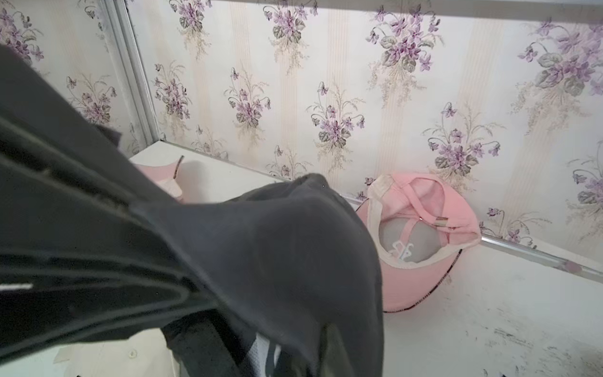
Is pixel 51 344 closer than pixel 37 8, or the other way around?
pixel 51 344

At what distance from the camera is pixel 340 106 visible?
62.4 centimetres

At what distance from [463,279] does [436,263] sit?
66 mm

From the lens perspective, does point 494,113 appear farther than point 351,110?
No

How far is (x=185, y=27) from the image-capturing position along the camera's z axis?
687mm

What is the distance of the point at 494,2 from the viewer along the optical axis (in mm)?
430

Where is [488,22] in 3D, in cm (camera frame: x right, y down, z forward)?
(27.3, -22.6, 44.5)

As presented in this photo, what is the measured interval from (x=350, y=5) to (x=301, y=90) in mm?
181

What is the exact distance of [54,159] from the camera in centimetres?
7.0

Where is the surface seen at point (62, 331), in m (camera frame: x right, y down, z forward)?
(-0.059, 0.032, 0.084)

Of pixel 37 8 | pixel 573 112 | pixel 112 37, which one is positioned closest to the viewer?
pixel 573 112

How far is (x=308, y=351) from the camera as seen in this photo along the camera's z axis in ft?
0.260

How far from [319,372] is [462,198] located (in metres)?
0.580

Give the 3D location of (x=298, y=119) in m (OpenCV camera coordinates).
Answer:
(-0.006, -0.141, 0.680)

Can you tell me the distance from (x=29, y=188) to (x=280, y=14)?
60.2cm

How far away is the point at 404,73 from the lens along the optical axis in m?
0.538

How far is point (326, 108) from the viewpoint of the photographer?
63.9 cm

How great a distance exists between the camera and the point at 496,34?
0.447 m

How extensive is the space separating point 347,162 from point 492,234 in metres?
0.305

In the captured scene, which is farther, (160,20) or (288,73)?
(160,20)

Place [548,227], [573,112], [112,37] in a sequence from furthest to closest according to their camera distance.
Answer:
[112,37] > [548,227] > [573,112]

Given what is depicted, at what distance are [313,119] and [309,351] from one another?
2.002 feet

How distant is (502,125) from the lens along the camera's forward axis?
1.671ft
